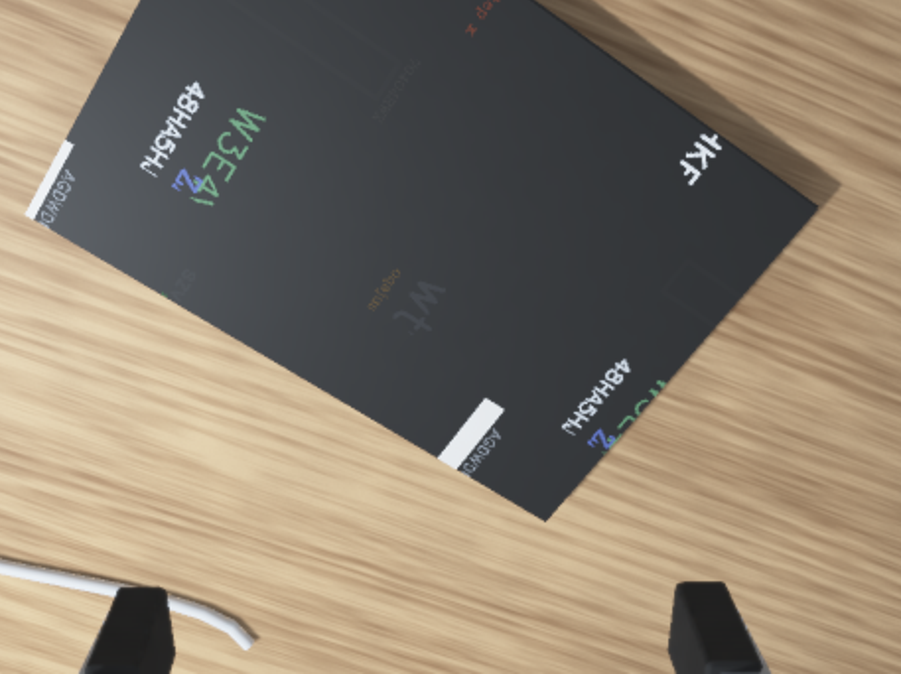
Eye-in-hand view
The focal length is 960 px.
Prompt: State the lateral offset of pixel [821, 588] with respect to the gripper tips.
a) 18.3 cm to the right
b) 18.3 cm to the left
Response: a

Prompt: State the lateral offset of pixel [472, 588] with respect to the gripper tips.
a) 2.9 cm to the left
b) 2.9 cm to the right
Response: b

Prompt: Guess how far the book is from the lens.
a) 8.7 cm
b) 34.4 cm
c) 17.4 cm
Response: b

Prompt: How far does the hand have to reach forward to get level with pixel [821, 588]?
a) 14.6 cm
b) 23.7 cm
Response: b

